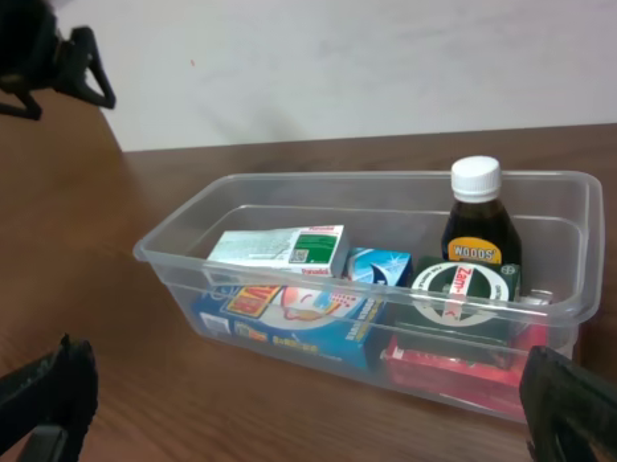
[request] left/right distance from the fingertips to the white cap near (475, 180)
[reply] Right by 10.4 cm
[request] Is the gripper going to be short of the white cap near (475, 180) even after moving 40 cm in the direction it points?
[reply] Nope
